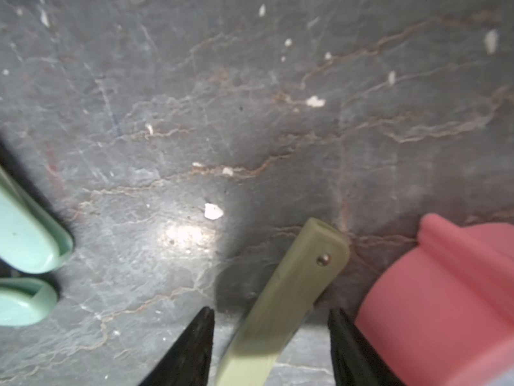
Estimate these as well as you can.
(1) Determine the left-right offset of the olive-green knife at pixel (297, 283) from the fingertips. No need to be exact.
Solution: Right 9 mm.
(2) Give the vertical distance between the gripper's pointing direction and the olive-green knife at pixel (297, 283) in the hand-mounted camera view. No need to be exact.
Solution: Up 19 mm.
